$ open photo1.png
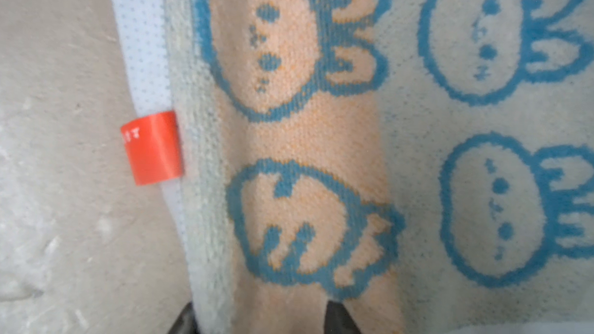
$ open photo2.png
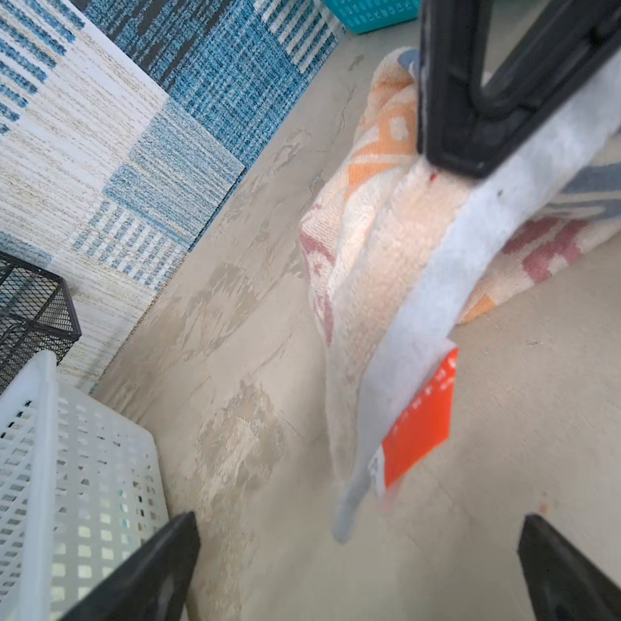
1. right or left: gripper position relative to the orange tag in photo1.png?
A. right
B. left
A.
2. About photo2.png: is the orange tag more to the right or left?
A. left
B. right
B.
